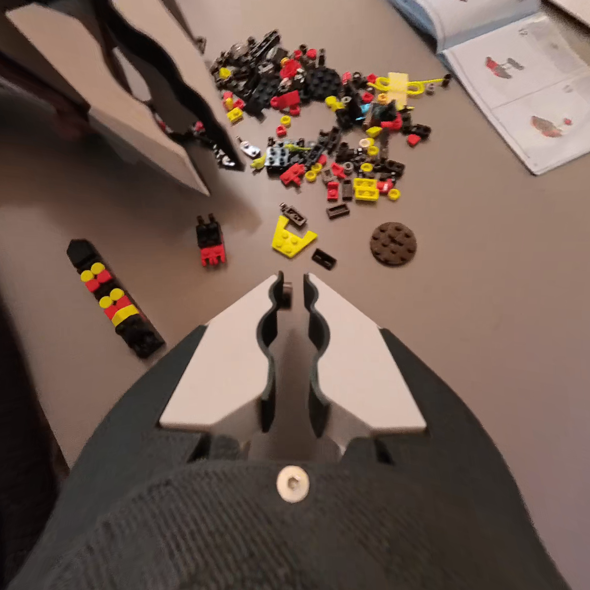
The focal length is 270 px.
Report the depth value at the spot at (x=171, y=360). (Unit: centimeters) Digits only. 8
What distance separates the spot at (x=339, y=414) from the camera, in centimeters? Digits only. 7
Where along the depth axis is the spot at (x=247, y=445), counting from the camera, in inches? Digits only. 6
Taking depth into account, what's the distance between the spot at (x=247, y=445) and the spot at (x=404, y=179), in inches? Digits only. 8
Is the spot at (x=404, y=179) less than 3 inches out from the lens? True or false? False
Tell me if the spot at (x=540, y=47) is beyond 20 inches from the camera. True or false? False
